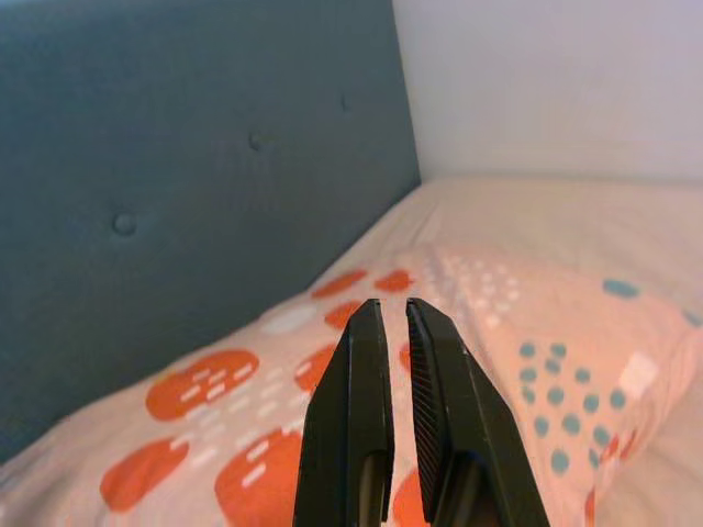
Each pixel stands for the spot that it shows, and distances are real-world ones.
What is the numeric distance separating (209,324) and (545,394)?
1.279 ft

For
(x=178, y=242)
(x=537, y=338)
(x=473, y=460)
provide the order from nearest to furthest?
(x=473, y=460) → (x=537, y=338) → (x=178, y=242)

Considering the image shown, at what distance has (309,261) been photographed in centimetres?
71.2

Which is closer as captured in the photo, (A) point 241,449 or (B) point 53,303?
(A) point 241,449

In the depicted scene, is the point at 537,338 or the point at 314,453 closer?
the point at 314,453

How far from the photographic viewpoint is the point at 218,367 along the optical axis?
38.1 cm

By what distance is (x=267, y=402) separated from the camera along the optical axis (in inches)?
13.38

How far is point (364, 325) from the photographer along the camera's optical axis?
0.301 feet

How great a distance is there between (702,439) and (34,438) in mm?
611

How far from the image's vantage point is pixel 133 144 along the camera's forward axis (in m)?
0.448

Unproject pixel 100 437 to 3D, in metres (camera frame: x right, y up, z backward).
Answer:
(-0.188, -0.136, -0.333)

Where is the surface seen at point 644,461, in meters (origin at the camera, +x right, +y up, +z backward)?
(0.263, -0.183, -0.397)

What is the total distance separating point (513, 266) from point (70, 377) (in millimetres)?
457

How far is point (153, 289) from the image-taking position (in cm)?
48.5

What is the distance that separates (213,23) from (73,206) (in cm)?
26.0

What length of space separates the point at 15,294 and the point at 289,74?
42.2cm

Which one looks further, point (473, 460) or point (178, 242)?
point (178, 242)

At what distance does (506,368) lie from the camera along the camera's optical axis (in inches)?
14.03

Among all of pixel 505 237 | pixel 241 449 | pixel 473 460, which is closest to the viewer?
pixel 473 460

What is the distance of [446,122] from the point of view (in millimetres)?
888

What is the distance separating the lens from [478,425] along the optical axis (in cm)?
7.0

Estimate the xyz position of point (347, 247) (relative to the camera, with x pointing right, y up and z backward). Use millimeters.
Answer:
(-6, 17, -798)

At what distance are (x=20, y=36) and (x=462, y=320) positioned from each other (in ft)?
1.438
